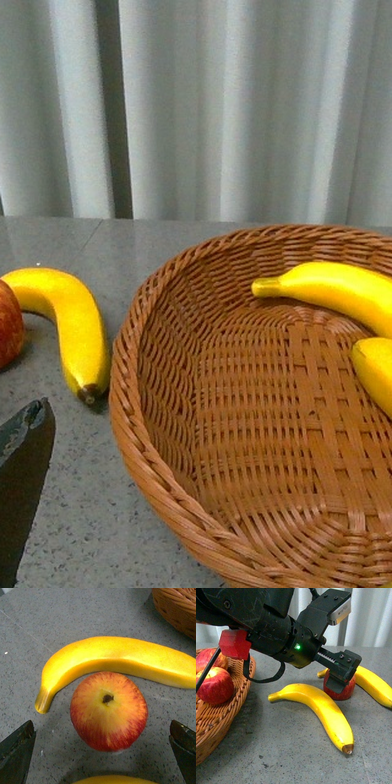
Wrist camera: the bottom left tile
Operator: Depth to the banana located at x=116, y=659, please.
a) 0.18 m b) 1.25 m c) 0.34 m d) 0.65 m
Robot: a)
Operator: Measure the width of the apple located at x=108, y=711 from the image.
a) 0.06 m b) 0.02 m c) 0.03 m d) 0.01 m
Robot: a)
